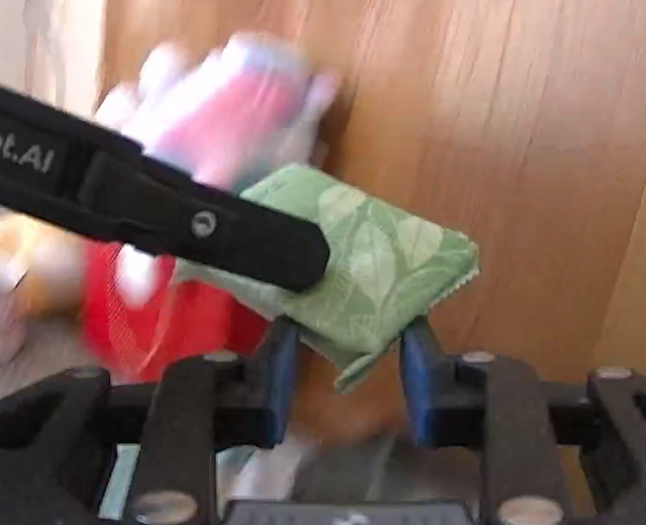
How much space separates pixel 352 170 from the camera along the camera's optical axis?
0.540 metres

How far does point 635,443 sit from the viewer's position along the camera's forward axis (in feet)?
0.225

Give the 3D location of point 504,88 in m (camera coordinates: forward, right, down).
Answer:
(0.433, 0.135, -0.127)

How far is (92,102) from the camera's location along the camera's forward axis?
2.590 ft

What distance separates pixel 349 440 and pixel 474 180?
0.218 meters

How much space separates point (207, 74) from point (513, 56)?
24.6 cm

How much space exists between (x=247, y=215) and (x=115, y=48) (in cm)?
69.9

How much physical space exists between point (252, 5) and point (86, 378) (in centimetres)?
55.1

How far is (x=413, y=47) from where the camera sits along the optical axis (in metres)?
0.474

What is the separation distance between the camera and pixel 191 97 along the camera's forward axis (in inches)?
18.70

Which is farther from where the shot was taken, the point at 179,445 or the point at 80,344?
the point at 80,344

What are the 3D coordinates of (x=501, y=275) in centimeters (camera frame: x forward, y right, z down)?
(46.5, 13.7, 1.2)

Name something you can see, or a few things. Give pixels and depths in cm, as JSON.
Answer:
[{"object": "red package", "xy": [163, 315], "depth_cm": 55.7}]

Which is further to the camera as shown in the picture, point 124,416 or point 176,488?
point 124,416

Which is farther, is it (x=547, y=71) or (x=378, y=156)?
(x=378, y=156)

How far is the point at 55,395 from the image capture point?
85 mm

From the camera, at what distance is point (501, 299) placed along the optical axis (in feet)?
1.539

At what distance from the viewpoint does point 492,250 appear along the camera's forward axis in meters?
0.466
